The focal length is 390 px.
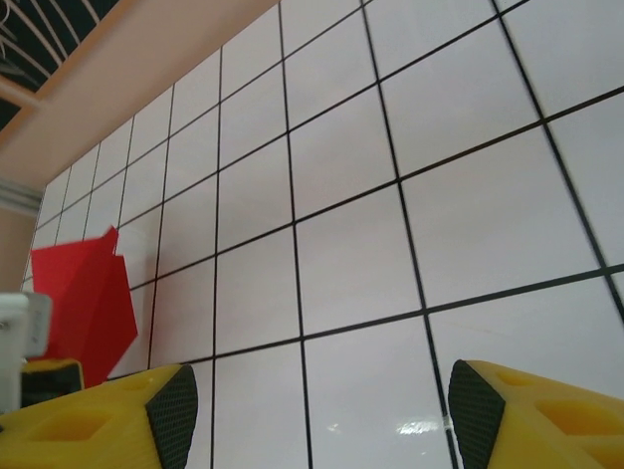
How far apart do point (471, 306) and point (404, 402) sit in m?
0.073

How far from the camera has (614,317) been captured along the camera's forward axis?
195 millimetres

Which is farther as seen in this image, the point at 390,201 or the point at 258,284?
the point at 258,284

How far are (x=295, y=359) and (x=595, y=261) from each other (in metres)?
0.206

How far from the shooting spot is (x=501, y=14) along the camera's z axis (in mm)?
288

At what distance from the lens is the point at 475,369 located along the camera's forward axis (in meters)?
0.080

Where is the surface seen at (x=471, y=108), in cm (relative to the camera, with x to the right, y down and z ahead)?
(11.3, -9.0, 27.8)

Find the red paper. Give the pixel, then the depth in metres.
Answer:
[86, 304], 0.357 metres

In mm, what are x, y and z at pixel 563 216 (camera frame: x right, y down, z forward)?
(144, -10, 222)

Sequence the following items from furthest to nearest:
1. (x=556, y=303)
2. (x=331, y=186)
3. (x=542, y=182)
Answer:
(x=331, y=186) > (x=542, y=182) > (x=556, y=303)

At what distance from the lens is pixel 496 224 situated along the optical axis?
0.797 feet

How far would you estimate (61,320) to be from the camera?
1.109 ft

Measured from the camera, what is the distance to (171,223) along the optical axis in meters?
0.461

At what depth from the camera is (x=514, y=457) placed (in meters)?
0.064

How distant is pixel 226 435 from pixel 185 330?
11.3cm

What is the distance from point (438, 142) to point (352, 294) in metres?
0.127

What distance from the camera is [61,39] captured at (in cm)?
51.1
